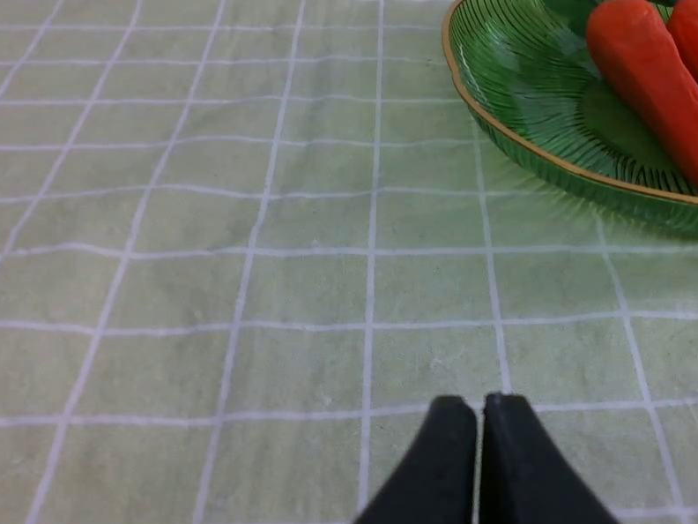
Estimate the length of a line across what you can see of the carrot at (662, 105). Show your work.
True size ≈ 3.0 cm
Edge pixels: (641, 118), (697, 85)
Size in the image = √((697 - 641)² + (118 - 85)²) = 65 px
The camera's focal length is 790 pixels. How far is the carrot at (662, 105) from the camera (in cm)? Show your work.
Depth = focal length · true size / size in the image = 790 · 3.0 / 65 = 36.5 cm
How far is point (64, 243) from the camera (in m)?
0.321
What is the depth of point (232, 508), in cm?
23.9
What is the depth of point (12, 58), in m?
0.430
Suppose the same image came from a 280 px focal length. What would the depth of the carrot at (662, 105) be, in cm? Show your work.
Depth = focal length · true size / size in the image = 280 · 3.0 / 65 = 12.9 cm
